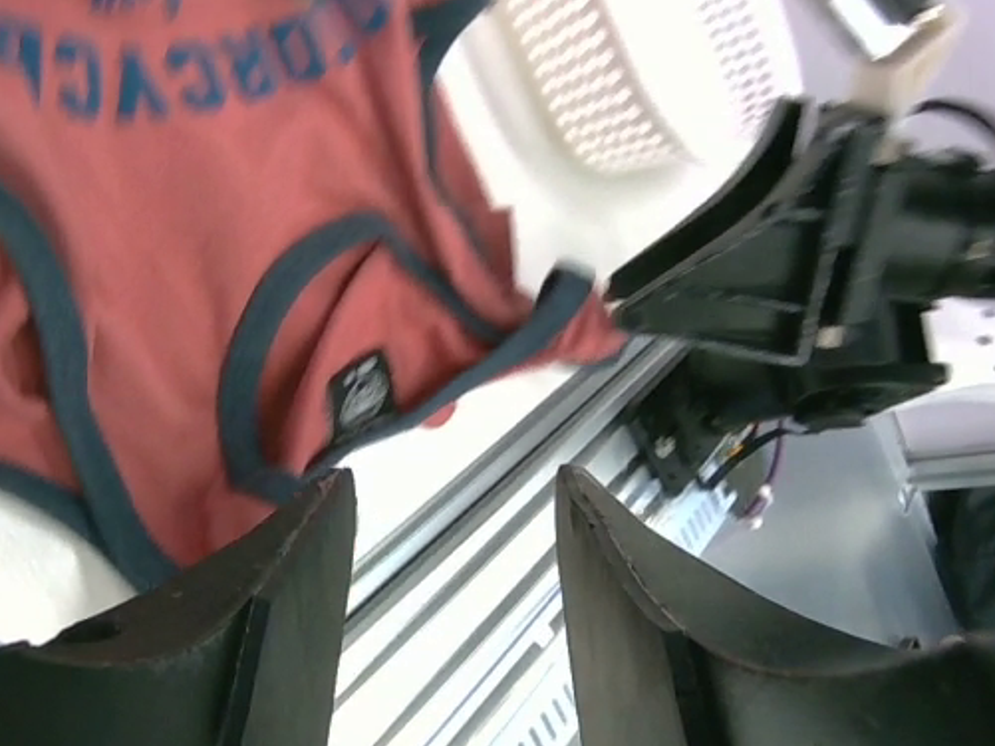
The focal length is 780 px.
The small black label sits 8.1 inches from the gripper's fingertips.
